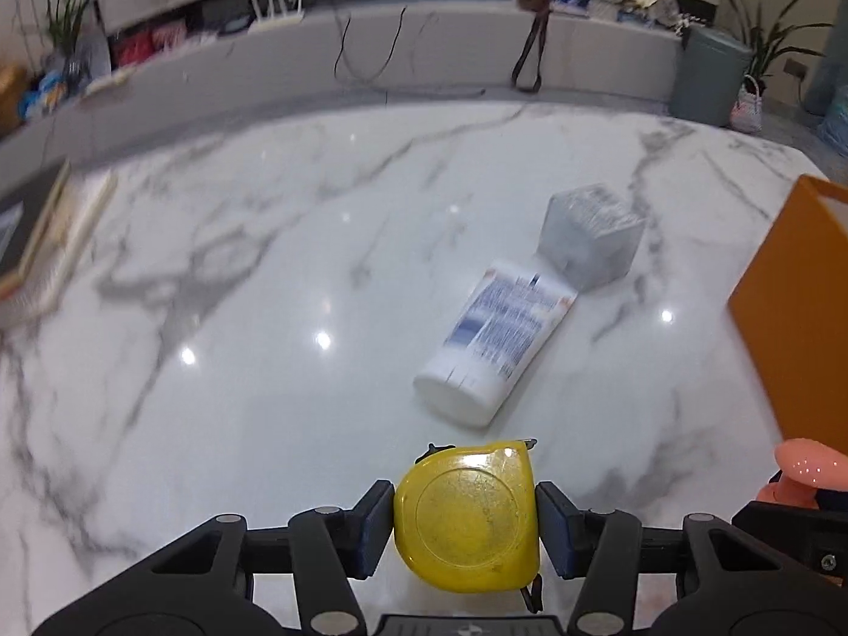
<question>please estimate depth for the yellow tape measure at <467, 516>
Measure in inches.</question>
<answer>5.4</answer>
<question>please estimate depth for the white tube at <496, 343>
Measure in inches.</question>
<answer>8.7</answer>
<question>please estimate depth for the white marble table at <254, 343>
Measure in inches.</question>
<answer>9.7</answer>
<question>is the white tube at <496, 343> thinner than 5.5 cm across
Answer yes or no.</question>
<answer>yes</answer>
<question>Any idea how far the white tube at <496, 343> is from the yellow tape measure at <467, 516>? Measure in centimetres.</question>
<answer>10.6</answer>
